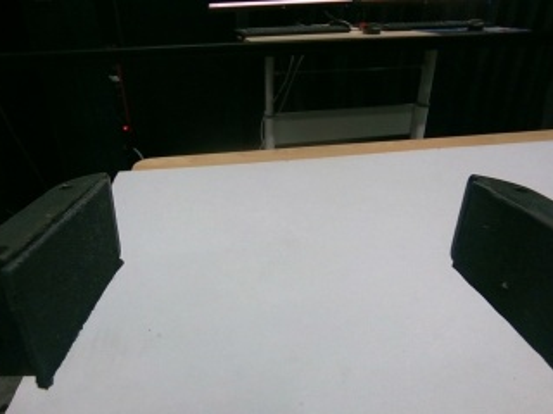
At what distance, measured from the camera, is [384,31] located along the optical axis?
1.46 m

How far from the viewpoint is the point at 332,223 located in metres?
0.34

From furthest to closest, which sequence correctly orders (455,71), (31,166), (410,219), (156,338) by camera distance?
(455,71), (31,166), (410,219), (156,338)

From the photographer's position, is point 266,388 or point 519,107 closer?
point 266,388

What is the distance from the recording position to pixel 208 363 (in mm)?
205

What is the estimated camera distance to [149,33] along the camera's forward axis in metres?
1.80

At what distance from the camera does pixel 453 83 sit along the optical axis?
8.058 ft

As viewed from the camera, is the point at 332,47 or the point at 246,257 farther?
the point at 332,47

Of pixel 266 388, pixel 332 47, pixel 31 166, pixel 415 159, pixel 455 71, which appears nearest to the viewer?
pixel 266 388

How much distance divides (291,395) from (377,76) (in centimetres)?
234.6

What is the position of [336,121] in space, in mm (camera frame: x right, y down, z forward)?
(304, -440, 1947)

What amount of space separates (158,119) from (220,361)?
1.96 m

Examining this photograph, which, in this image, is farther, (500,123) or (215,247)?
(500,123)

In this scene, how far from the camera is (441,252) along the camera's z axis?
300 mm

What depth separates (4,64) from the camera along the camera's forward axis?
974 mm

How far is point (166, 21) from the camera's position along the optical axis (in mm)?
1789

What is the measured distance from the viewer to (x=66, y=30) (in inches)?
45.69

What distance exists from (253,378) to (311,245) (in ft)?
0.44

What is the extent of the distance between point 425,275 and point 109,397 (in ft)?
0.71

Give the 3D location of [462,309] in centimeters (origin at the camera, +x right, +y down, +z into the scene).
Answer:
(11.7, 6.5, 24.3)

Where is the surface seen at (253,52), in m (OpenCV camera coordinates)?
(-0.066, -0.432, 1.044)

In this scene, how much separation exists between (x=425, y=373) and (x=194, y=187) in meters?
0.29

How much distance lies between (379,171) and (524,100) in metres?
2.67
